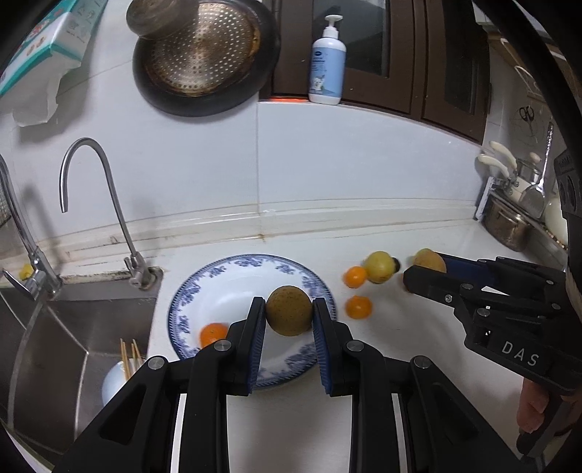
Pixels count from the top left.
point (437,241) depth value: 17.7 in
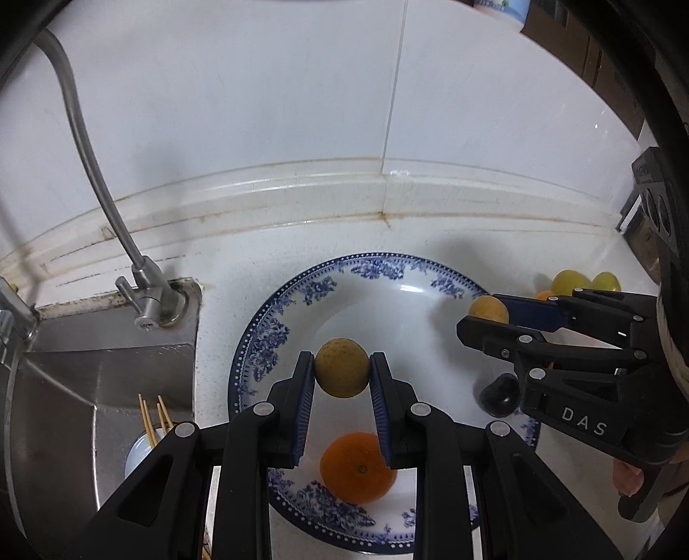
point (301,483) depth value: 4.6 in
